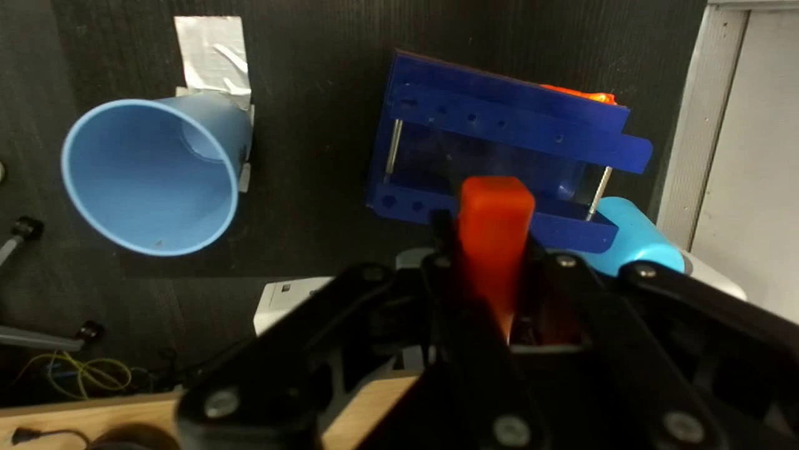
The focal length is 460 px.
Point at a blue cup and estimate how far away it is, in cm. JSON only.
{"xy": [153, 155], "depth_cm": 32.3}
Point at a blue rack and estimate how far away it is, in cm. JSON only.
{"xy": [472, 122], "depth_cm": 29.9}
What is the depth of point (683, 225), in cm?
143.8
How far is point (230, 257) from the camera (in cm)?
42.1
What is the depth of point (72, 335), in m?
1.566
